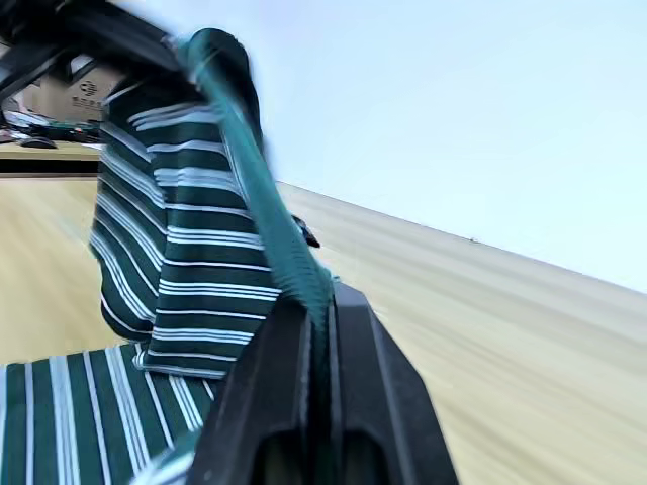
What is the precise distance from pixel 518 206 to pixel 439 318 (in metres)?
0.40

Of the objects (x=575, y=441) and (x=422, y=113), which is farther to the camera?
(x=422, y=113)

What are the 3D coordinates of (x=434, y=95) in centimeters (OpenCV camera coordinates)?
(24.7, -36.7, 68.4)

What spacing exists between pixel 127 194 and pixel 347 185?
0.75 m

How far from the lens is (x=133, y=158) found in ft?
0.61

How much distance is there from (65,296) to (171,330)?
0.654 feet

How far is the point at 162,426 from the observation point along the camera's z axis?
0.20 metres

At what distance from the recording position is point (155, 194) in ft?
0.60

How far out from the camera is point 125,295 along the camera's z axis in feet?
0.68

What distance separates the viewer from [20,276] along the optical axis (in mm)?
329

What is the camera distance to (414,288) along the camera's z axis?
0.46 m

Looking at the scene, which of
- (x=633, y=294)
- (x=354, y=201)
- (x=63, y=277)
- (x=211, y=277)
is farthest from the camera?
(x=354, y=201)

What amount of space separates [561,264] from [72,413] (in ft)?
2.52

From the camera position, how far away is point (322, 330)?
7.2cm

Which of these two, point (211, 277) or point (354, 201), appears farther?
point (354, 201)

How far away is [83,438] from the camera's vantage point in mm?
185

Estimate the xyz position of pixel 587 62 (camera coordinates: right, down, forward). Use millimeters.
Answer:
(445, -334, 506)

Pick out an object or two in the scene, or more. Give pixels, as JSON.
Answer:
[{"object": "plain white wall", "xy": [456, 110]}, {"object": "taut green hem", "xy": [254, 202]}]
